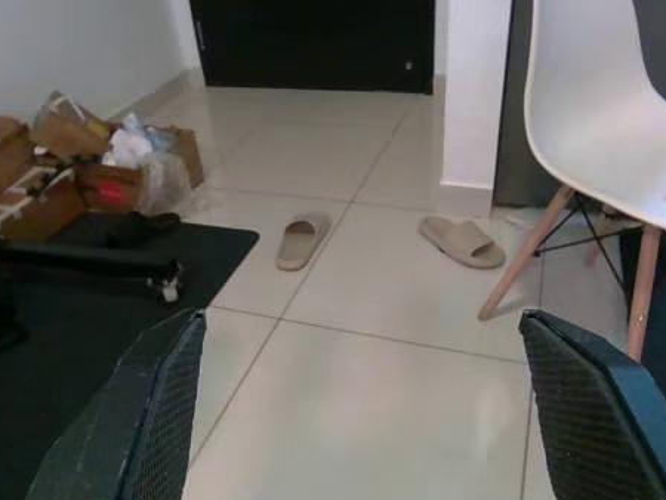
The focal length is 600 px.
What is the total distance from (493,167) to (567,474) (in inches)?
57.56

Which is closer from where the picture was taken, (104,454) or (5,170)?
(104,454)

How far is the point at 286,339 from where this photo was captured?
1.241 m

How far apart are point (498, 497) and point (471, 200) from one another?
2.657 feet

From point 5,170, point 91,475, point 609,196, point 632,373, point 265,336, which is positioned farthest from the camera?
point 5,170

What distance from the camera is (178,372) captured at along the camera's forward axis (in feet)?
0.295

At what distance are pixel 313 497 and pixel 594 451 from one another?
3.060ft

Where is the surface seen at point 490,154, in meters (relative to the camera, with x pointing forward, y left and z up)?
(1.478, -0.376, 0.230)

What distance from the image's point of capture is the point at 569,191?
3.399ft

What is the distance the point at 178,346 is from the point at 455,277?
1305 mm

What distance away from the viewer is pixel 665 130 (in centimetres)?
105.8

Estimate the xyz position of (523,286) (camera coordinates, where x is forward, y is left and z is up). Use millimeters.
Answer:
(1320, -404, -77)

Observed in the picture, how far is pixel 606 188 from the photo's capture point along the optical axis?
3.078 ft

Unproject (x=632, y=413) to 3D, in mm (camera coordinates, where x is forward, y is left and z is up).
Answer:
(77, -37, -20)

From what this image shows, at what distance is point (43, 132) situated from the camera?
1.616 meters

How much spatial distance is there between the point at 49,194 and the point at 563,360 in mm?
1706

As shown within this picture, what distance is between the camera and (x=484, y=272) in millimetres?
1369

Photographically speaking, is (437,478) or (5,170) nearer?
(437,478)

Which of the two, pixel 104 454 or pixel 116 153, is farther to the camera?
pixel 116 153

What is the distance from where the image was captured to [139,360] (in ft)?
0.279

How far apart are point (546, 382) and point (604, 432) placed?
2.0 cm

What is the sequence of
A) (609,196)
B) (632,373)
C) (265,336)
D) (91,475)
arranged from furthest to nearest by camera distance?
(265,336) → (609,196) → (632,373) → (91,475)

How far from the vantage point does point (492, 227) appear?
149.6 cm
